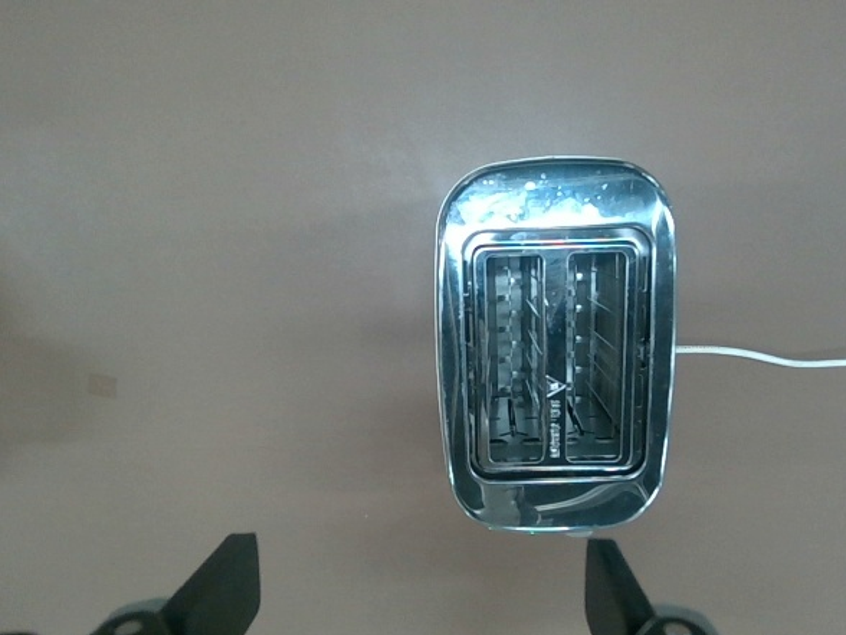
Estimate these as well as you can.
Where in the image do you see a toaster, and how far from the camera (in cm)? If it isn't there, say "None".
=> column 554, row 339, 37 centimeters
